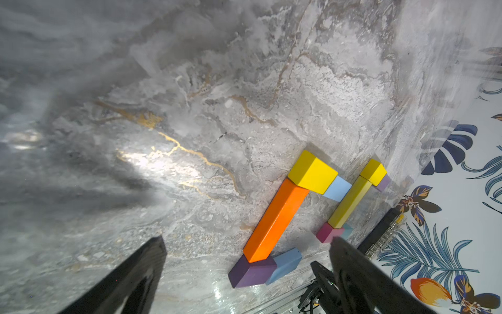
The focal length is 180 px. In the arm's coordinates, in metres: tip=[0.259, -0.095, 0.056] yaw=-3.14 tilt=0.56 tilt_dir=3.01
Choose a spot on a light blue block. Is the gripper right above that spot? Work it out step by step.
Light blue block: at (338, 188)
Where the gripper would land: (213, 192)
Offset right in the image ~ 0.148 m
Offset up in the image ~ -0.056 m, ignoring height (the point only appears above the landing spot because of the viewpoint)
Image right, in the arm's axes = (cos(yaw), sin(yaw)) = (cos(-3.14), sin(-3.14)) = (-1.000, -0.002)
Image up, in the arm's axes = (-sin(yaw), cos(yaw)) = (0.002, -1.000)
Move = offset right * image right + offset up * image up = 0.148 * (-1.000, -0.002) + (-0.056) * (0.002, -1.000) = (-0.148, 0.056) m
New position = tip + move = (0.259, -0.095) + (-0.148, 0.056) = (0.111, -0.039) m
Length of the move = sqrt((-0.148)**2 + 0.056**2) = 0.158 m
Lined up (within 0.02 m)? 0.158 >= 0.02, so no
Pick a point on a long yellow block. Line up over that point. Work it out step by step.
Long yellow block: at (350, 203)
Where the gripper would land: (213, 192)
Offset right in the image ~ 0.212 m
Offset up in the image ~ -0.120 m
Image right, in the arm's axes = (cos(yaw), sin(yaw)) = (cos(-3.14), sin(-3.14)) = (-1.000, -0.002)
Image up, in the arm's axes = (-sin(yaw), cos(yaw)) = (0.002, -1.000)
Move = offset right * image right + offset up * image up = 0.212 * (-1.000, -0.002) + (-0.120) * (0.002, -1.000) = (-0.212, 0.120) m
New position = tip + move = (0.259, -0.095) + (-0.212, 0.120) = (0.047, 0.025) m
Length of the move = sqrt((-0.212)**2 + 0.120**2) = 0.244 m
Lined up already (within 0.02 m)? 0.244 >= 0.02, so no
